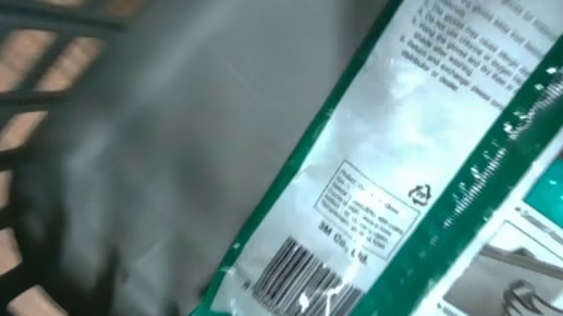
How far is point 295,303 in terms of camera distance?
0.189 meters

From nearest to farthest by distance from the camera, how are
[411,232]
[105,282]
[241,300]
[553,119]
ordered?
1. [553,119]
2. [411,232]
3. [241,300]
4. [105,282]

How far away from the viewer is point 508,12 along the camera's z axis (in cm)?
15.0

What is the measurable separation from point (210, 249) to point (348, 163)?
0.231ft

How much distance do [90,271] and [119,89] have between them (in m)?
0.081

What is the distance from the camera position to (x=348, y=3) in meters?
0.168

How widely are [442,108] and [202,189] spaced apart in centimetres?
9.8

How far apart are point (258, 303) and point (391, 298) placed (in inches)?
2.07

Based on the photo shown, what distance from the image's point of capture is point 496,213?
16.3 centimetres

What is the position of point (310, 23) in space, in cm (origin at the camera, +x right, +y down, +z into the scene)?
(1.1, -4.7, 17.4)

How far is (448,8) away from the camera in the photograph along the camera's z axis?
0.155 metres

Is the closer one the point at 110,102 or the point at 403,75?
the point at 403,75

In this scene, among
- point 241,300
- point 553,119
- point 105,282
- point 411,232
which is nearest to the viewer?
point 553,119

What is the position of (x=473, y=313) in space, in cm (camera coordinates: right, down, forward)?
(7.2, 5.9, 17.2)

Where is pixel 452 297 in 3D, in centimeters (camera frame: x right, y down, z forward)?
(6.4, 5.2, 17.2)

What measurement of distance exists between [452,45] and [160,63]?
0.351 ft

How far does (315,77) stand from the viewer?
178mm

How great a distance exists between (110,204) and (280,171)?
0.074 metres

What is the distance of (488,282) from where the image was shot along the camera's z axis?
0.168 m

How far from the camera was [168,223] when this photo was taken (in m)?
0.207

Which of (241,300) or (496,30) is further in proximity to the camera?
(241,300)

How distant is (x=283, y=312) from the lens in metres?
0.191
